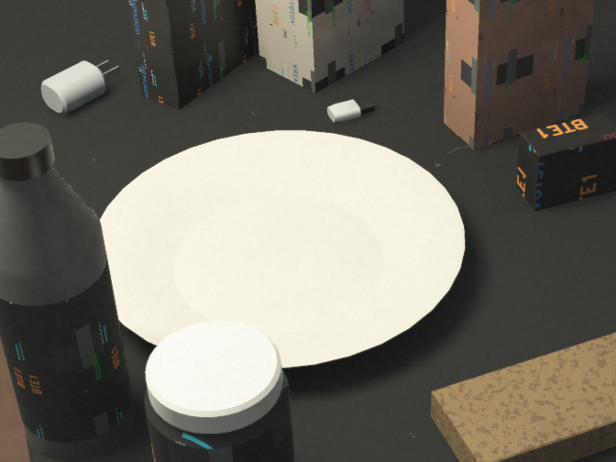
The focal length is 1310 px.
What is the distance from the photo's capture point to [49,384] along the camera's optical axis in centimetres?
67.7

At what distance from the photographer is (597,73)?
99.5 cm

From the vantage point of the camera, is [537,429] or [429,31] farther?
[429,31]

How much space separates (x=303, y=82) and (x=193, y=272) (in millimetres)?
228

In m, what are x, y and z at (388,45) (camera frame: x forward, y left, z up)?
(1.029, -0.063, 0.145)

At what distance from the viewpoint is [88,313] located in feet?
2.162

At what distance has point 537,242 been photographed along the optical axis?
2.767ft

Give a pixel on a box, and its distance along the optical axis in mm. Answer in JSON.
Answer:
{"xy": [569, 161], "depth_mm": 851}

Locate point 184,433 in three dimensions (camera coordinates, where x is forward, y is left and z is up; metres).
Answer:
(0.603, 0.057, -0.093)

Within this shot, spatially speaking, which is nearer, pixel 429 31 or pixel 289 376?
pixel 289 376

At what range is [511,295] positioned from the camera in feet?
2.641

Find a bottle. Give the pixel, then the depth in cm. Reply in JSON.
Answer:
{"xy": [53, 302], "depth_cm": 64.3}

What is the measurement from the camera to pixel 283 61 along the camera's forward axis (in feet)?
3.286

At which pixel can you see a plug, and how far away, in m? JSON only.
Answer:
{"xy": [349, 110], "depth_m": 0.957}

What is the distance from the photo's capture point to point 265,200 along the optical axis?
88.4cm

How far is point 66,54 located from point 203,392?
0.524 meters

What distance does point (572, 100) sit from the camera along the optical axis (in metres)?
0.940

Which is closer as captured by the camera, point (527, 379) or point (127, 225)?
point (527, 379)

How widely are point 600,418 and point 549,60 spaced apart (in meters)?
0.304

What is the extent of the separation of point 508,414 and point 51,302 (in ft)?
0.810

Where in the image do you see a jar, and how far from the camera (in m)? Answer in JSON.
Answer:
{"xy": [218, 396], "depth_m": 0.598}
